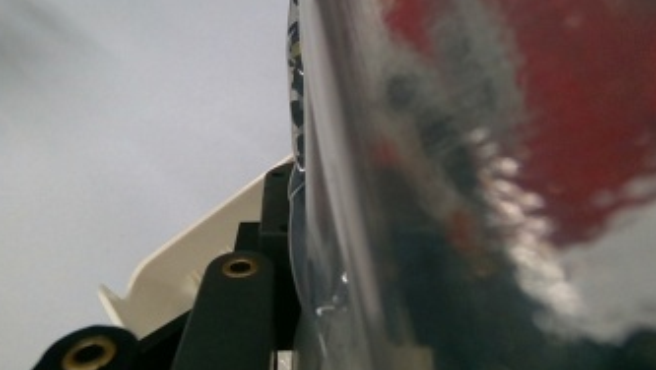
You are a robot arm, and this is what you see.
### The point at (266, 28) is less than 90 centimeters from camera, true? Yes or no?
Yes.

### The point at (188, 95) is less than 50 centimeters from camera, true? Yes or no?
Yes.

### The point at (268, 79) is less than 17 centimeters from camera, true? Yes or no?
No.

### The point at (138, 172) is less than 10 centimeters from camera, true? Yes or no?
No.

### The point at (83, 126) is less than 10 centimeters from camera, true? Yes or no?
No.

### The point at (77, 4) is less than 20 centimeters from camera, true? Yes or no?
No.

